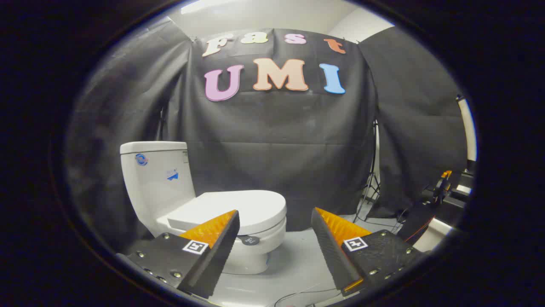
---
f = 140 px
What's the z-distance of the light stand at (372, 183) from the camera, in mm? 1028
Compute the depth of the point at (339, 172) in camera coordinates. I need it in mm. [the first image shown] 864
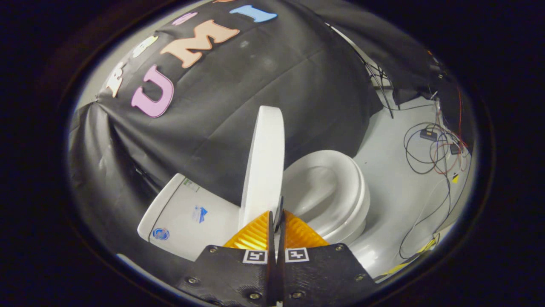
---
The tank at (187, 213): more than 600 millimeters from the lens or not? no
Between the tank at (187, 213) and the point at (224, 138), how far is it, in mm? 458
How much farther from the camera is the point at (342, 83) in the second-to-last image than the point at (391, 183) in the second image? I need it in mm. 316
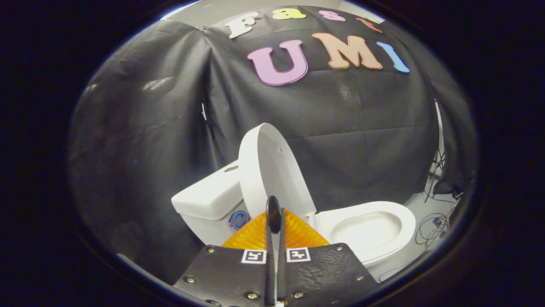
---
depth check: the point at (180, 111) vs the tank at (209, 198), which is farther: point at (180, 111)
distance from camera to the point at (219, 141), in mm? 668
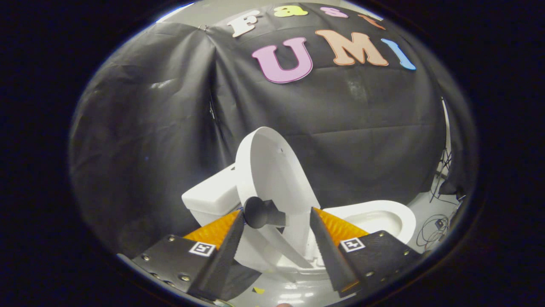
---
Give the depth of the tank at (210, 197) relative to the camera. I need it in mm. 202
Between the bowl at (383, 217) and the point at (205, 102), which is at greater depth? point at (205, 102)
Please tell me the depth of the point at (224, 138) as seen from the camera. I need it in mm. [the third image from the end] 676
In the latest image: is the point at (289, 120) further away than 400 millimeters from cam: yes
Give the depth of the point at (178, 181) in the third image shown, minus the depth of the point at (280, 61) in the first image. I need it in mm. -289
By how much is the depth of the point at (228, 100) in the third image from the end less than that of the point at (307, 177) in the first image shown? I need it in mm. 268
